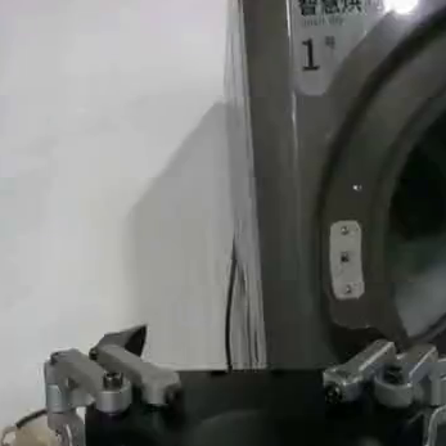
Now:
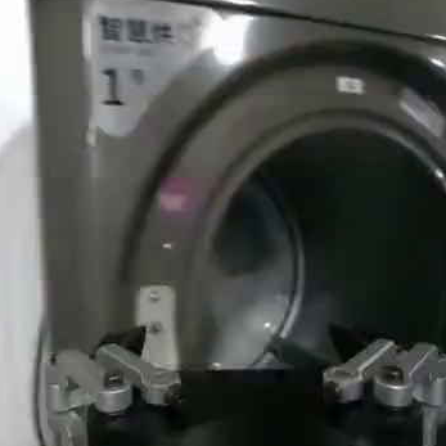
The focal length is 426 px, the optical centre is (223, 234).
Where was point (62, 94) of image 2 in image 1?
[269, 66]
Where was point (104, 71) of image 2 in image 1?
[303, 42]
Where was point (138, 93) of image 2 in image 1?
[330, 56]
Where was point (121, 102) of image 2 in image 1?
[317, 66]
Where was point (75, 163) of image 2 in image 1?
[280, 121]
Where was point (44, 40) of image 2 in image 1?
[254, 24]
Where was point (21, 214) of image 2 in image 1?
[213, 182]
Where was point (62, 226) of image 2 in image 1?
[270, 173]
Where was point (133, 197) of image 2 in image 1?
[327, 146]
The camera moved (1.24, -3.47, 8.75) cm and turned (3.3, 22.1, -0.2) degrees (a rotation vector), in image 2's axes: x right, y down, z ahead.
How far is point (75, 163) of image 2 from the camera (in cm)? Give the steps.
Match in image 1: (280, 121)
Lens distortion: small
Corrected for the turn = (280, 121) rotated by (-3.3, -22.1, 0.2) degrees = (114, 145)
Parallax in x = 114 - 75 = 39 px
Pixels from centre = 114 - 223 = -109 px
Depth = (focal length * move right - pixels from centre * move ahead) / parallax = (426 * 1.24 - (-109) * 8.75) / 39 = (528.24 - (-953.75)) / 39 = 1481.99 / 39 = 38.0 cm
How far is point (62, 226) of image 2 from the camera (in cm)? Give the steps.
Match in image 1: (270, 173)
Lens distortion: small
Corrected for the turn = (270, 173) rotated by (-3.3, -22.1, 0.2) degrees = (103, 196)
Parallax in x = 103 - 62 = 41 px
Pixels from centre = 103 - 223 = -120 px
Depth = (focal length * move right - pixels from centre * move ahead) / parallax = (426 * 1.24 - (-120) * 8.75) / 41 = (528.24 - (-1050)) / 41 = 1578.24 / 41 = 38.5 cm
